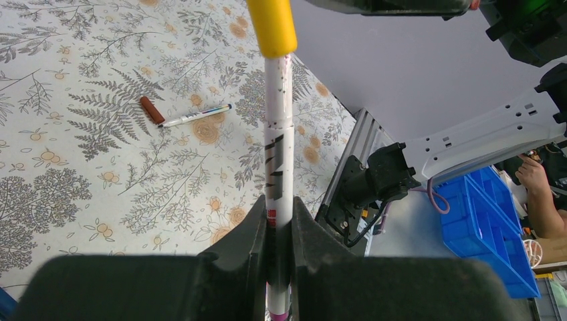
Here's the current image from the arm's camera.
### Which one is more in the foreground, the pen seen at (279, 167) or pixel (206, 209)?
The pen seen at (279, 167).

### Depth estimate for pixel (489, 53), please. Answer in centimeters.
61.5 centimeters.

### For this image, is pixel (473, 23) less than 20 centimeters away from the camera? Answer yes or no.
No.

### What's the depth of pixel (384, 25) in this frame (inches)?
25.8 inches.

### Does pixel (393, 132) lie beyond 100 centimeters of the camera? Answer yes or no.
No.

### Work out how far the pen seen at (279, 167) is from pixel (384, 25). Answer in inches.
26.8 inches.

